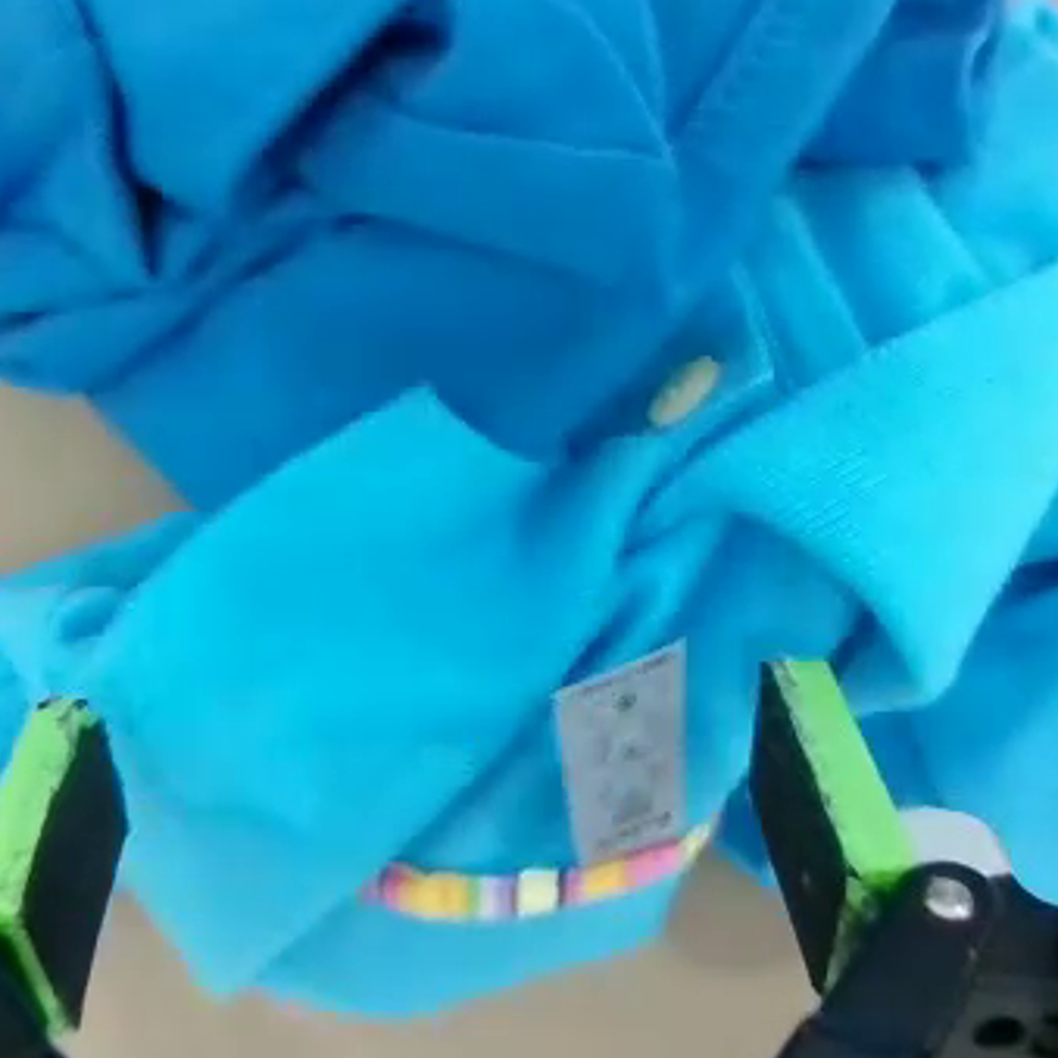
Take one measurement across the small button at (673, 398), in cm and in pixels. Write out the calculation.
Actual span ≈ 1.2 cm
Endpoints: (646, 421), (719, 362)
Apparent span = √((719 - 646)² + (421 - 362)²) = 94 px
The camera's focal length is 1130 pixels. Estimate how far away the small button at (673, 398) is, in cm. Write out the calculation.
Depth = focal length · actual span / apparent span = 1130 · 1.2 / 94 = 14.4 cm
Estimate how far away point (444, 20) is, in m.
0.124
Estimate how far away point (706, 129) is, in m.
0.129
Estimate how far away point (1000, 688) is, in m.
0.154
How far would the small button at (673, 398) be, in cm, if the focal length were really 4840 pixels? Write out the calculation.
Depth = focal length · actual span / apparent span = 4840 · 1.2 / 94 = 61.8 cm
